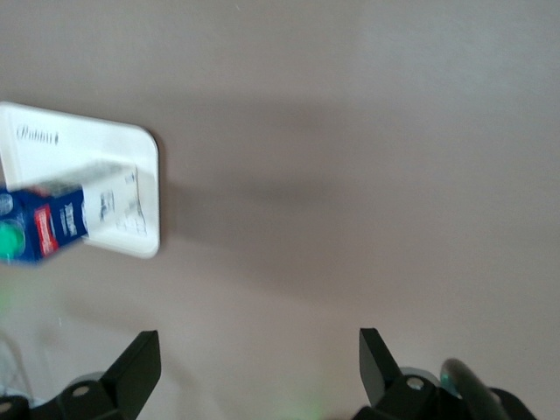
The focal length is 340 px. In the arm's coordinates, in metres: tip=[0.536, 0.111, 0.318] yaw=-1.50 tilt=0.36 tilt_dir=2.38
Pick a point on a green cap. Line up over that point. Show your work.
Green cap: at (12, 238)
Going straight down, the gripper lands at: (336, 174)
Gap right in the picture ≈ -0.328 m
Gap up in the picture ≈ -0.040 m
Picture right, in the arm's axes = (cos(yaw), sin(yaw)) = (cos(-1.50), sin(-1.50)) = (0.071, -0.997)
Picture up, in the arm's axes = (-sin(yaw), cos(yaw)) = (0.997, 0.071)
Move = gap right × picture right + gap up × picture up = -0.328 × (0.071, -0.997) + (-0.040) × (0.997, 0.071) = (-0.063, 0.324) m
Goal = tip + move = (0.536, 0.111) + (-0.063, 0.324) = (0.473, 0.435) m
Distance to move = √((-0.063)² + 0.324²) = 0.330 m
Lined up already (within 0.02 m)? 0.330 ≥ 0.02, so no
